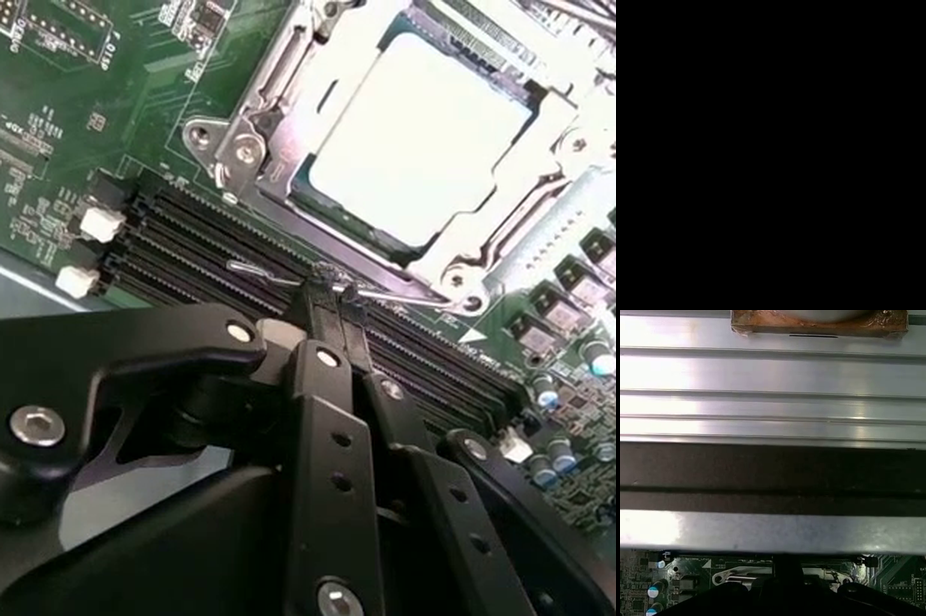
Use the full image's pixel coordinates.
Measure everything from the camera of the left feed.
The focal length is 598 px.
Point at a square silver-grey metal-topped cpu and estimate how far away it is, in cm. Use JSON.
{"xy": [423, 130], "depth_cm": 14.6}
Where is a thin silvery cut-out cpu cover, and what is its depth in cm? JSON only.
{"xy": [492, 210], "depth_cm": 15.9}
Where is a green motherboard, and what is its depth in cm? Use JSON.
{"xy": [56, 135], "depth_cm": 16.0}
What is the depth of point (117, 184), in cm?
15.0
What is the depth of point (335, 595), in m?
0.06
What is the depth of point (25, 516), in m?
0.07
